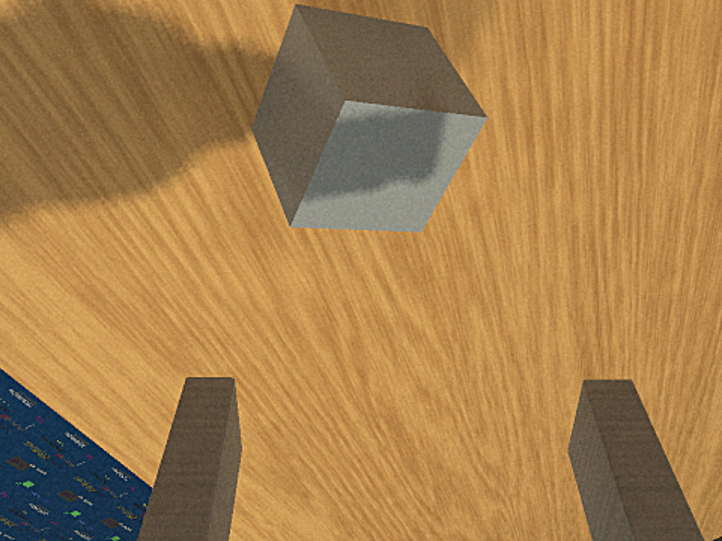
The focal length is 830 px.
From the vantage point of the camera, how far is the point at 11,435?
1682 mm

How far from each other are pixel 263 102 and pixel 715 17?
6.66 inches

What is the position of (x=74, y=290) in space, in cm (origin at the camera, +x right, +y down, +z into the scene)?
(-10.3, 0.7, 29.9)

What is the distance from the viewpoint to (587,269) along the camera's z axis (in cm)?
40.7

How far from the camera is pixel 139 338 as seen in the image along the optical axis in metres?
0.332

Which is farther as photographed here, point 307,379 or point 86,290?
point 307,379

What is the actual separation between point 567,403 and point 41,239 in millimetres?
351

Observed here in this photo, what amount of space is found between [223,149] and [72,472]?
1774 millimetres

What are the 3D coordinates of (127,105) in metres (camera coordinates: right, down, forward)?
(-0.070, -0.049, 0.247)

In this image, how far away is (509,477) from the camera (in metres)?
0.581

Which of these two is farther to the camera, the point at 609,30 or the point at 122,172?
the point at 609,30

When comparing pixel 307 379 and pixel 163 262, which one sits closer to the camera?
pixel 163 262

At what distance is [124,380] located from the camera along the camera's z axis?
34.9cm

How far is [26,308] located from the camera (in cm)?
29.7

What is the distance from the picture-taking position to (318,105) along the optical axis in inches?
8.95

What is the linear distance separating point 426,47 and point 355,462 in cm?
29.2

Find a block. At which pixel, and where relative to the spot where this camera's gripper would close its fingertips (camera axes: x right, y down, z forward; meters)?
[363, 122], offset (-0.008, -0.066, 0.068)

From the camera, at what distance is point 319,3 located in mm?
243
